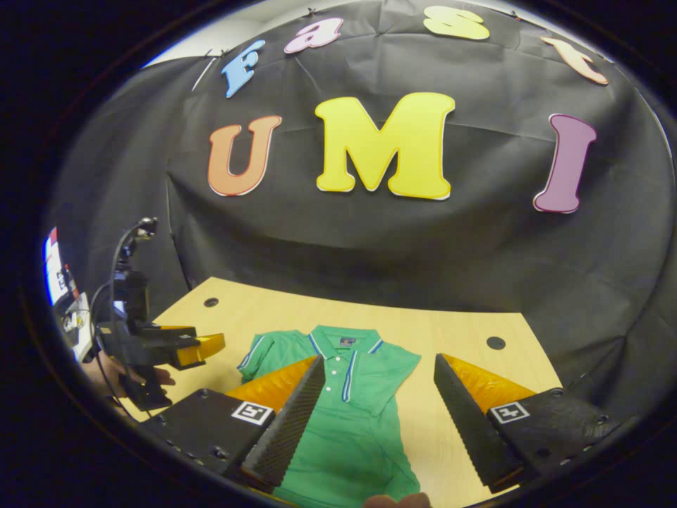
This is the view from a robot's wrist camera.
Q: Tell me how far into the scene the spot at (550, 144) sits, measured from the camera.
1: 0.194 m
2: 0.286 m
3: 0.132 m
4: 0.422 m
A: 2: 0.286 m
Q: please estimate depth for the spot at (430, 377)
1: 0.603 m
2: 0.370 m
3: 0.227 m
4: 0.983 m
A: 2: 0.370 m
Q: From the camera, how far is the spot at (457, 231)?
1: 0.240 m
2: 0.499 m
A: 2: 0.499 m
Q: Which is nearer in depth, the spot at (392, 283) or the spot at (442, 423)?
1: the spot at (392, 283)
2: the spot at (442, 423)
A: 2: the spot at (442, 423)
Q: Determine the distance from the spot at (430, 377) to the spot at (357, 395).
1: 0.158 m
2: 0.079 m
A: 1: 0.158 m
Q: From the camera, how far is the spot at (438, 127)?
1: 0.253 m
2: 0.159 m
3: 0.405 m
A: 3: 0.405 m
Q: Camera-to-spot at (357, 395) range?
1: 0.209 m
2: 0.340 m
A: 2: 0.340 m
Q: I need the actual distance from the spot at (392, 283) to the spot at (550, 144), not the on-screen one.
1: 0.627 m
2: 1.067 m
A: 1: 0.627 m
